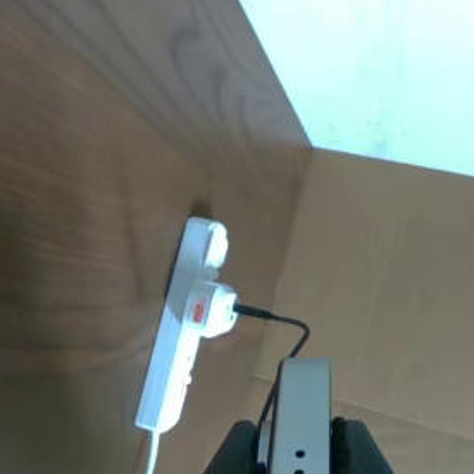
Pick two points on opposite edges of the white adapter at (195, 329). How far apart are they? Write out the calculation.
True size ≈ 20.5 cm
Edge pixels: (171, 427), (221, 224)
Size in pixels = √((221 - 171)² + (427 - 224)²) = 209 px
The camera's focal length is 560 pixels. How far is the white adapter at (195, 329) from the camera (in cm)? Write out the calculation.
Depth = focal length × true size / size in pixels = 560 × 20.5 / 209 = 54.9 cm
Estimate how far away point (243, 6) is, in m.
0.55
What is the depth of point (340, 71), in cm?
64.3
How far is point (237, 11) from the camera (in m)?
0.53
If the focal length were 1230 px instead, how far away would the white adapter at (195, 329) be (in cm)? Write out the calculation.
Depth = focal length × true size / size in pixels = 1230 × 20.5 / 209 = 120.6 cm
